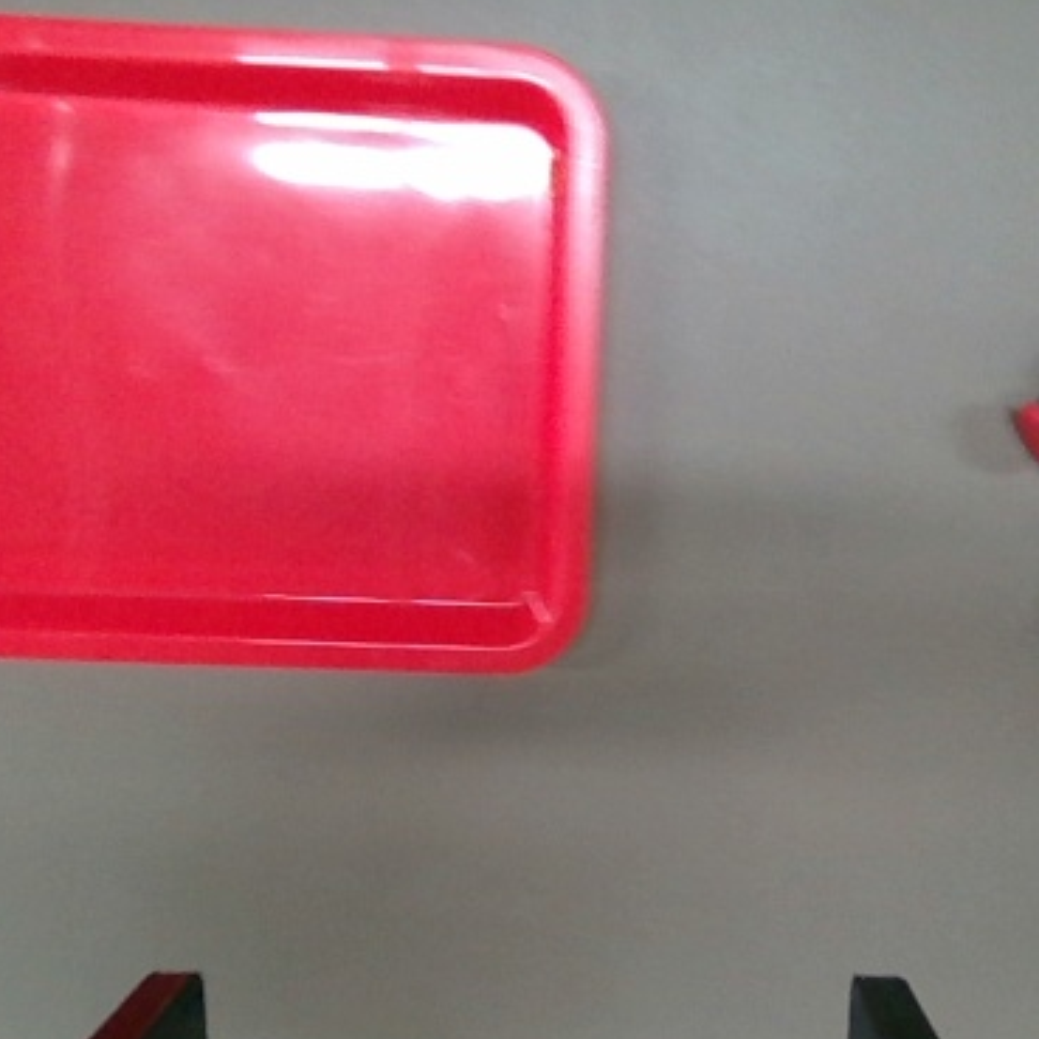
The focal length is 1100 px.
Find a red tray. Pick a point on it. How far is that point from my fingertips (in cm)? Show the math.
Where the fingertips would meet: pixel (531, 999), depth ≈ 16.4 cm
Red tray: pixel (192, 333), depth ≈ 48.1 cm
Ahead = object depth − fingertip depth = 48.1 − 16.4 = 31.7 cm
Right of the fingertips ≈ -17.0 cm
Down from the fingertips ≈ -17.4 cm
Distance = √(ahead² + right² + down²) = √(31.7² + (-17.0)² + (-17.4)²) = 40.0 cm
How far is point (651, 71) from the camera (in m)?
0.46
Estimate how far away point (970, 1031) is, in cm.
59.1
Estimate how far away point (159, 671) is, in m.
0.52
